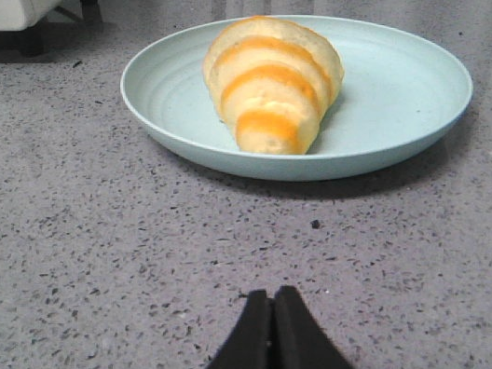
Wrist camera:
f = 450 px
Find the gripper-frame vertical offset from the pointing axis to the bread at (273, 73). up by 1.9 in
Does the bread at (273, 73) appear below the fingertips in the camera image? no
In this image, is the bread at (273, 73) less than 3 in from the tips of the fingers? no
